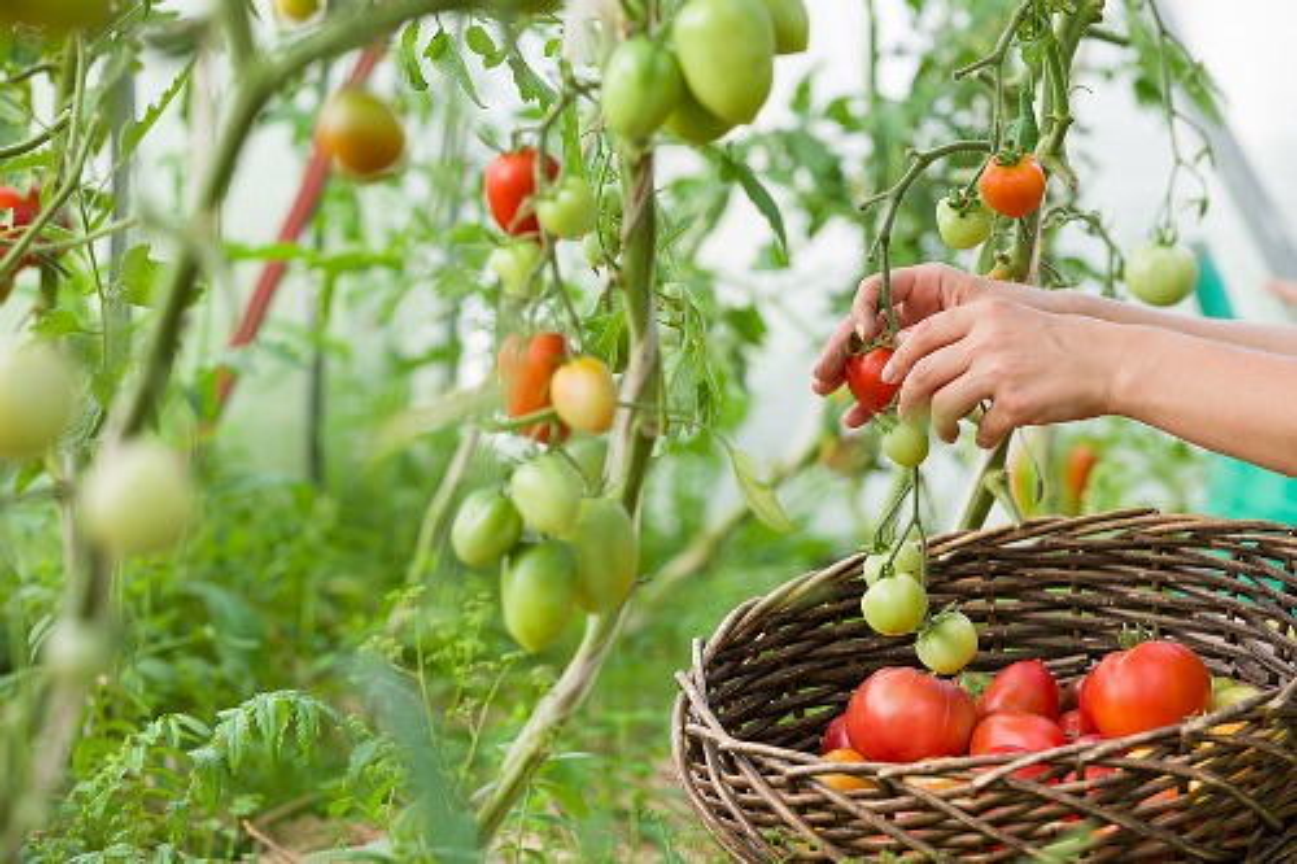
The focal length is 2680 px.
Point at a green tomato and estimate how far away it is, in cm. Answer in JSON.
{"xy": [538, 592], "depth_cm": 131.5}
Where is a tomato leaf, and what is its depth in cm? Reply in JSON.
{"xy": [756, 195], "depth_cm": 164.5}
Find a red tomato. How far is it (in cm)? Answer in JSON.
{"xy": [909, 717], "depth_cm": 174.1}
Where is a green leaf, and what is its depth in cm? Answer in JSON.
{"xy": [758, 494], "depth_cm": 141.8}
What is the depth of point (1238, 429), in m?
1.73
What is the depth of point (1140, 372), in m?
1.70
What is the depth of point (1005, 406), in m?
1.65
